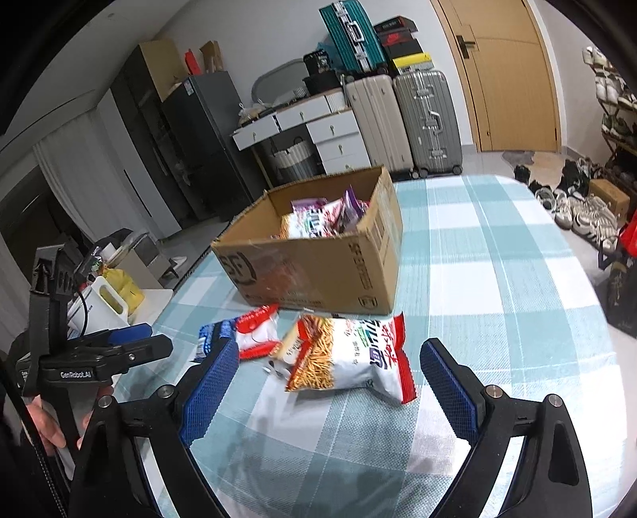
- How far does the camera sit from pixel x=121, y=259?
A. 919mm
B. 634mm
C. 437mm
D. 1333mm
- A
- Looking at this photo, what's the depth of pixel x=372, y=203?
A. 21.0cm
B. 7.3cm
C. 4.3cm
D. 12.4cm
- A
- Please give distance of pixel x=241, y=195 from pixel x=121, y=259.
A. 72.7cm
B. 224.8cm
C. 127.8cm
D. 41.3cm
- C
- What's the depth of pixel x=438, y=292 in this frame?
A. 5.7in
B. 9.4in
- B
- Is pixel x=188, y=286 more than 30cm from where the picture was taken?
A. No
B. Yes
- B
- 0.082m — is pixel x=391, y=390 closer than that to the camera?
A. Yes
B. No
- B
